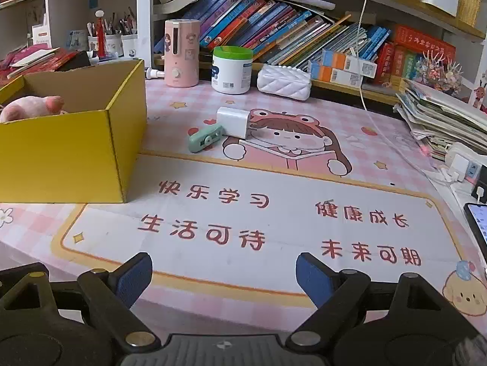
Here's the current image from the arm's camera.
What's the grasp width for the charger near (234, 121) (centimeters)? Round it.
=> 5 centimeters
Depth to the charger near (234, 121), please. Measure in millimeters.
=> 450 millimeters
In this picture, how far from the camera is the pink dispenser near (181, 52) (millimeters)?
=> 597 millimeters
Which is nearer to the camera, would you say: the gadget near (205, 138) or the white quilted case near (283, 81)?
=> the gadget
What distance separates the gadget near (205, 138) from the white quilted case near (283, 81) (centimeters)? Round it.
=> 30 centimeters
